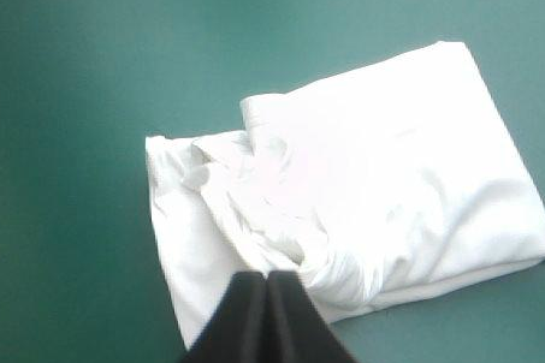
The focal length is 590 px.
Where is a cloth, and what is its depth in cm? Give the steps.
Pixel: (374, 180)
Endpoints: (159, 249), (515, 146)
Apparent size = √((515 - 159)² + (249 - 146)²) = 371 px
Actual size ≈ 26.9 cm
Depth = focal length · actual size / apparent size = 590 · 26.9 / 371 = 42.8 cm
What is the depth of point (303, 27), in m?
0.490
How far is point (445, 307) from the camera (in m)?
0.406
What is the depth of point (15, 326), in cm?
40.8
